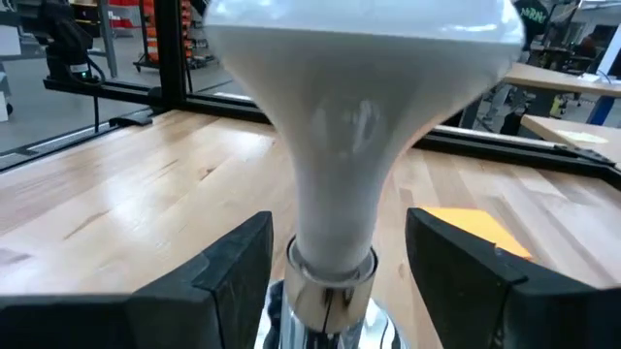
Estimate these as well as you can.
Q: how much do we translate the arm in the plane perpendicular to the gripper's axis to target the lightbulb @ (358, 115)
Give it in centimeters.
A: 0.0 centimeters right; 4.3 centimeters up
